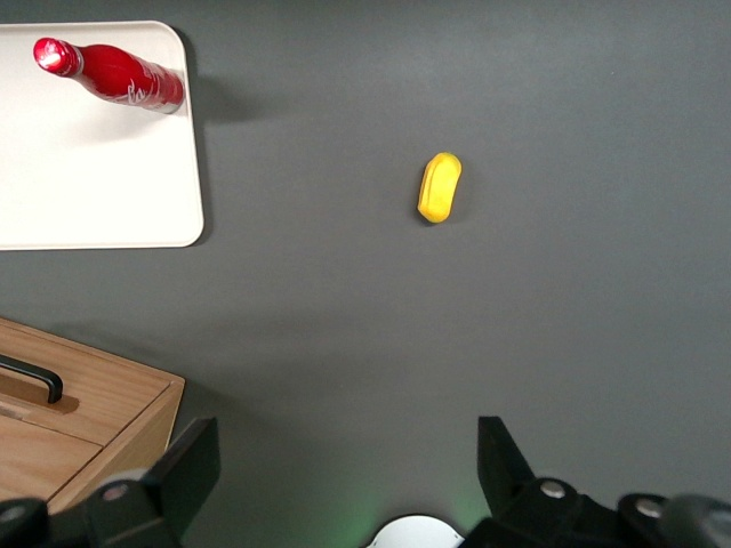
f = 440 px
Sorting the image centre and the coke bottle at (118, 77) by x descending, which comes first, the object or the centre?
The centre.
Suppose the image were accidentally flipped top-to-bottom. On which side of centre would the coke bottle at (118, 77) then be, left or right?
Left.
